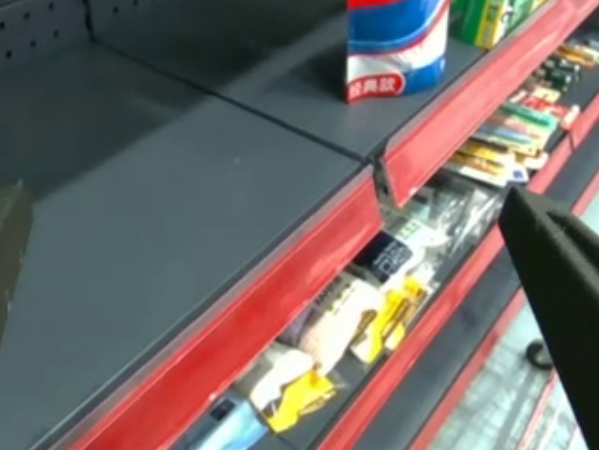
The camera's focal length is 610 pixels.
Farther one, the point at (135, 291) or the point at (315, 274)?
the point at (315, 274)
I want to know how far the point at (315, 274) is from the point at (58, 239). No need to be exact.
about 6 in
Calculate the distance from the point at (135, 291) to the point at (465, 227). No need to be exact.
about 30 in
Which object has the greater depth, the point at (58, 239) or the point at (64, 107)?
the point at (64, 107)
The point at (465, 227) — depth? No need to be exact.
about 40 in
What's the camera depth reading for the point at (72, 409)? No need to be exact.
about 11 in
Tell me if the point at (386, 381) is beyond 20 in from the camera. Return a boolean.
true
